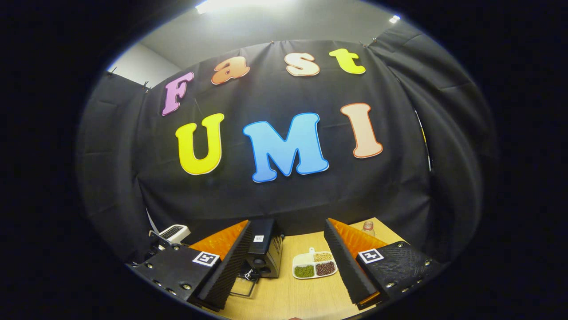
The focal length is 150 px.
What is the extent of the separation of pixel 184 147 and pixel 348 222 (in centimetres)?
94.8

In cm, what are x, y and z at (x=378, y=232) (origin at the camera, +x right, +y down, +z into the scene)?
(44.1, 36.6, 48.1)

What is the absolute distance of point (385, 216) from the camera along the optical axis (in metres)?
0.587

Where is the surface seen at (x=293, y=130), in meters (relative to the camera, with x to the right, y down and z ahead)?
(0.039, -0.155, 0.578)

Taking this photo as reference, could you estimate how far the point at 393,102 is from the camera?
52.6cm

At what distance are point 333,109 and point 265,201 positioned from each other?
1.841 ft

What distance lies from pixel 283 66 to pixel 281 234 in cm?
96.2

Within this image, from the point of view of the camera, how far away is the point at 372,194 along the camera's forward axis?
588 mm

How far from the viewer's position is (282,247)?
0.542 m

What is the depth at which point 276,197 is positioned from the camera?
60.4 cm

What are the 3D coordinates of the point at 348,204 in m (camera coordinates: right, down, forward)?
(0.301, 0.221, 0.601)

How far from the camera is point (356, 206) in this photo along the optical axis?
0.602m

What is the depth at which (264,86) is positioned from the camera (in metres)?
0.578

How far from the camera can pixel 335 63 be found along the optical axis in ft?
1.845

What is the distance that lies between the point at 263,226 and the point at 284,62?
87.6 cm

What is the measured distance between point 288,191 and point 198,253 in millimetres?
547

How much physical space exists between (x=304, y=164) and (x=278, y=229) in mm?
329

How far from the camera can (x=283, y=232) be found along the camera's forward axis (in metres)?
0.627
